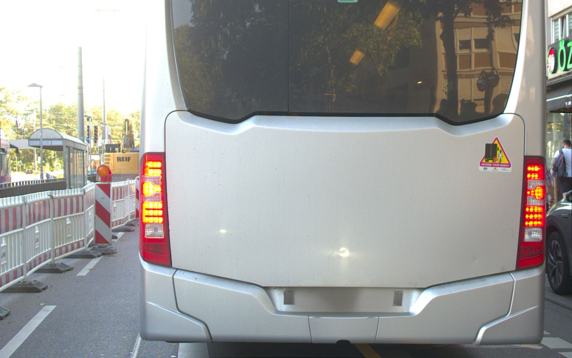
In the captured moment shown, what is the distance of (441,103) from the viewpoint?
604 cm

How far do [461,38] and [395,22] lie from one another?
0.40 meters

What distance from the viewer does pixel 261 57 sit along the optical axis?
6052 mm

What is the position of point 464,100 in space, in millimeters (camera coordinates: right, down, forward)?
(1078, -442, 6087)

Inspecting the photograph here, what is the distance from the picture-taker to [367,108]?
6.11 m

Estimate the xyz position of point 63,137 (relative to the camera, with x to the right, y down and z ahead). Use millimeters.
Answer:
(-9921, -1698, 45979)

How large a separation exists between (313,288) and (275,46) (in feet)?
4.76

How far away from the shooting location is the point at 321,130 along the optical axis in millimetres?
6065

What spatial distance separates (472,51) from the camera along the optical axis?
6108 mm

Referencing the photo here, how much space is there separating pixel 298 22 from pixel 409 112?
0.85 metres

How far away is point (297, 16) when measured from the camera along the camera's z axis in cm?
607

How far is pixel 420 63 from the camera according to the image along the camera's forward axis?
6.09m

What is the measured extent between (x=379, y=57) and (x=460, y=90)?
52 centimetres

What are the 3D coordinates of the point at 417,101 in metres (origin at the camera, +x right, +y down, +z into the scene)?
(0.79, -0.44, 6.04)

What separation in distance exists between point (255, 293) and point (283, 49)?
1.45m

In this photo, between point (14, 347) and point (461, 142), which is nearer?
point (461, 142)

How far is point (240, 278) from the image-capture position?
6095 millimetres

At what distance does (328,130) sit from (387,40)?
0.63 meters

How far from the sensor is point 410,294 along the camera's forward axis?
6090 millimetres

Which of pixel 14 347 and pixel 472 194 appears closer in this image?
pixel 472 194

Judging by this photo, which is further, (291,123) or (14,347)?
(14,347)
